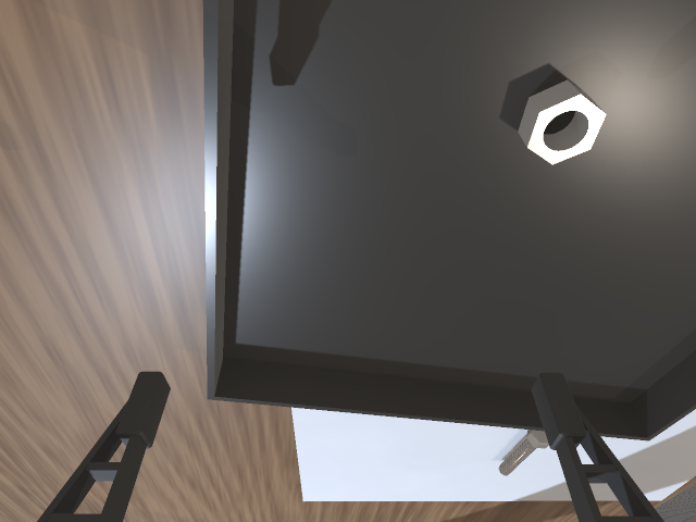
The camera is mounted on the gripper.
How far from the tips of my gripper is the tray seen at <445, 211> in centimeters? ~7.7 centimetres
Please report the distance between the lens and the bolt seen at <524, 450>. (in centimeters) ~28.8 centimetres
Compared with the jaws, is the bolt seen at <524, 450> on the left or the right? right
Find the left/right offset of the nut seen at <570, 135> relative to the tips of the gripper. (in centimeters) right 6.7 centimetres
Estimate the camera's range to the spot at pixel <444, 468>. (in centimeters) ~32.7 centimetres
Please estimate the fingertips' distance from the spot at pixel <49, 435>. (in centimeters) ~26.9 centimetres
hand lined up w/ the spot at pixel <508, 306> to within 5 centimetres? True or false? false
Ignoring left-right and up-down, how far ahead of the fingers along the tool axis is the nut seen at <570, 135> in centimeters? ~6.5 centimetres
